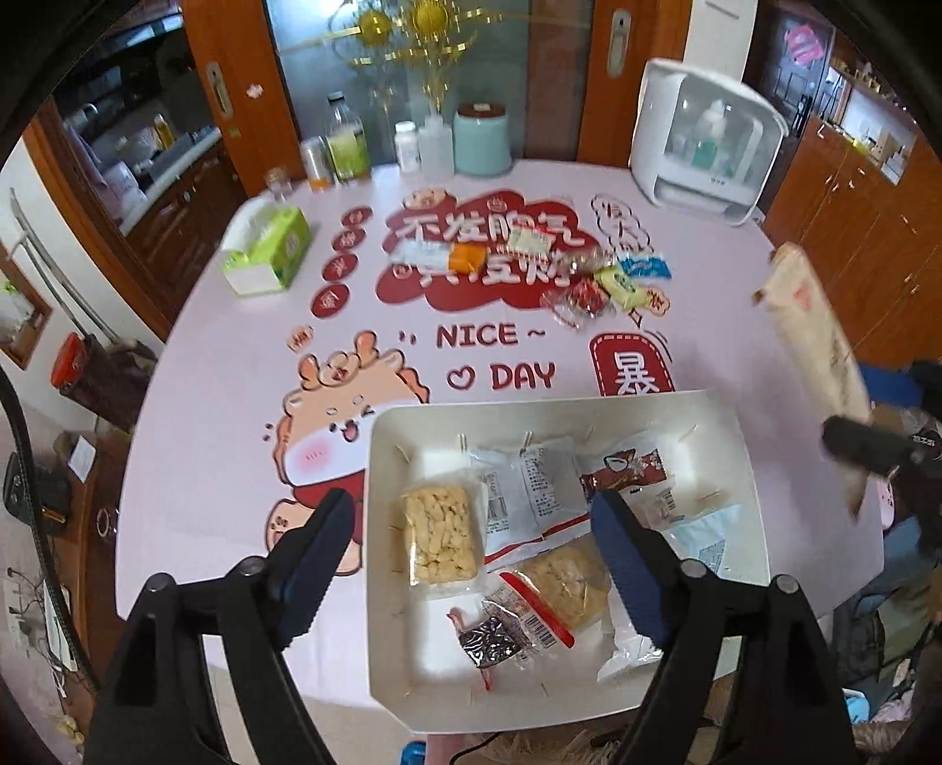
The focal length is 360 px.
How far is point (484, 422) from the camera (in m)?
0.300
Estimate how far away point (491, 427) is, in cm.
30.7
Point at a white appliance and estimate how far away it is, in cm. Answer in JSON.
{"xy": [701, 142], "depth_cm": 41.5}
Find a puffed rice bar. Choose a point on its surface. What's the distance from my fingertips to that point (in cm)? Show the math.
Where the fingertips would meet: pixel (467, 492), depth ~ 13.1 cm
Puffed rice bar: pixel (442, 539), depth ~ 28.0 cm
Forward = object depth - fingertip depth = 28.0 - 13.1 = 14.9 cm
Right of the fingertips ~ -2.1 cm
Down from the fingertips ~ 8.0 cm
Total distance = sqrt(forward**2 + right**2 + down**2) = sqrt(14.9**2 + (-2.1)**2 + 8.0**2) = 17.0 cm
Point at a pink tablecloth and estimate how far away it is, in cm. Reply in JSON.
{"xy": [236, 377], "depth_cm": 39.7}
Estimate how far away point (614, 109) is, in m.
0.513
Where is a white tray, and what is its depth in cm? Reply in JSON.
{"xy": [730, 424], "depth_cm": 26.3}
